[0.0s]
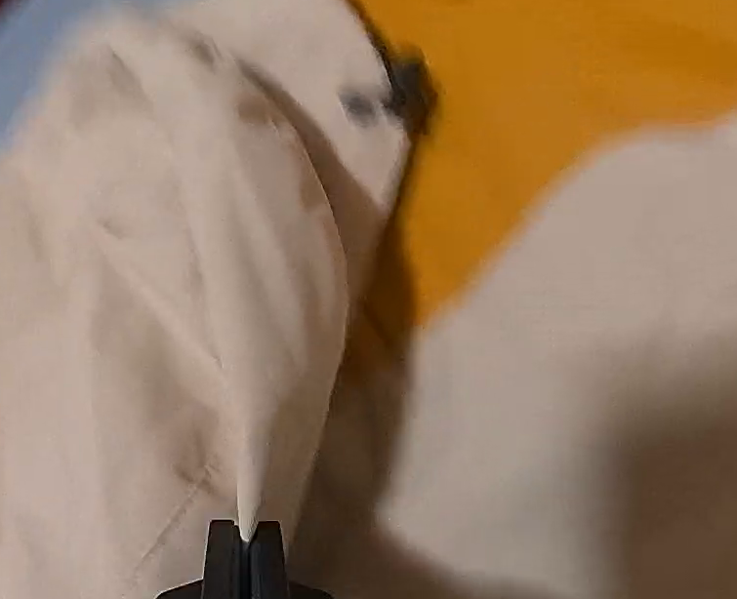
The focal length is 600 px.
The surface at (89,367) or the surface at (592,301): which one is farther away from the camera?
The surface at (89,367)
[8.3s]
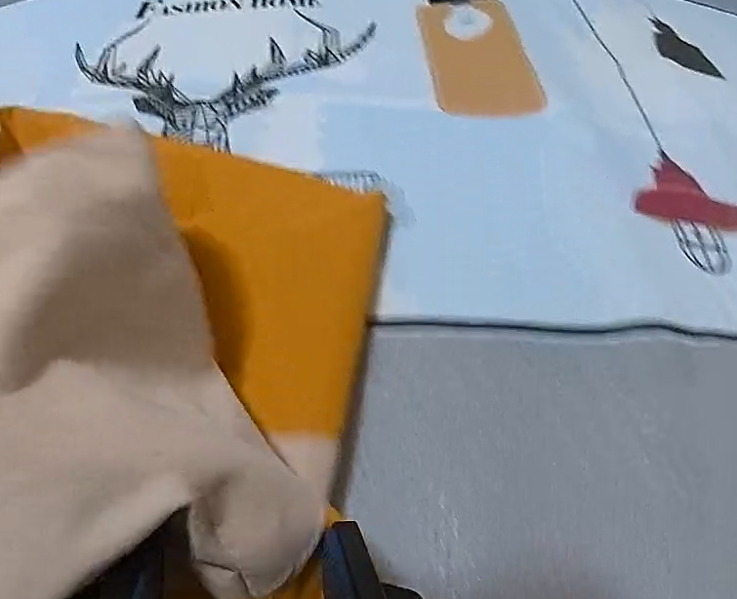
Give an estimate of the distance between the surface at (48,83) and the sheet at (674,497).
38.4 cm
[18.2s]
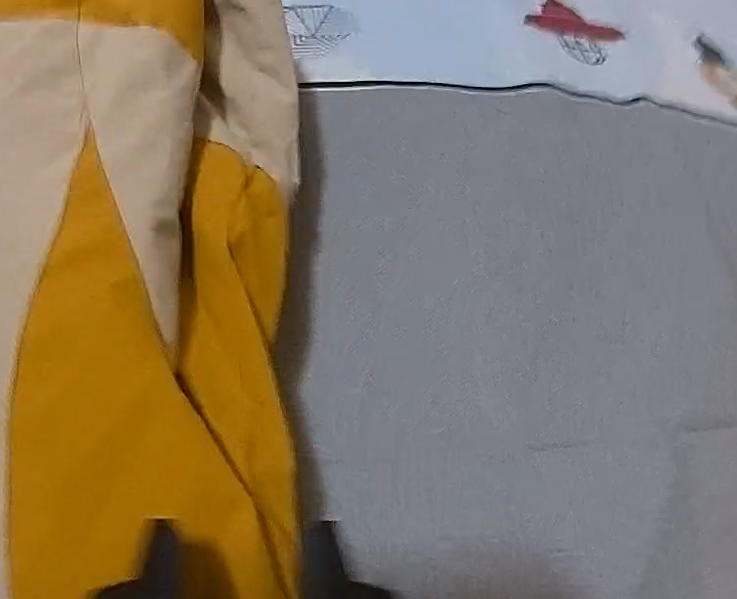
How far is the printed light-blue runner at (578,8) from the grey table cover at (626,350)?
26.4 cm
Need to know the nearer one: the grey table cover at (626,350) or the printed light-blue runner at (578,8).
The grey table cover
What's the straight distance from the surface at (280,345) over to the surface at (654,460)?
16.5 cm
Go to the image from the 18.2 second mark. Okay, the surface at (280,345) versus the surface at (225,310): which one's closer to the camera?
The surface at (225,310)
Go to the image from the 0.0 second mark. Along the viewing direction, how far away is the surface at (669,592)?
12.2 cm
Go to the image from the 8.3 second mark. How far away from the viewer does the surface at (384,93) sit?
30.2 cm
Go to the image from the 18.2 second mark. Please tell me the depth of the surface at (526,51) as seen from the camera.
34.3 cm
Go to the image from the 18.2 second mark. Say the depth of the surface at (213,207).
19.5 cm
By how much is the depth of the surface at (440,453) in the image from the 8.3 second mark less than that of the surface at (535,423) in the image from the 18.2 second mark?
3.2 cm
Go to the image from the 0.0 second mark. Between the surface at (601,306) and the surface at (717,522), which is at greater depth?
The surface at (601,306)
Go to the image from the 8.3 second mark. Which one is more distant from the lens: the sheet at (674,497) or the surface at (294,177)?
The surface at (294,177)
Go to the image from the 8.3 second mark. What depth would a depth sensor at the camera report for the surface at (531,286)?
23.9 cm
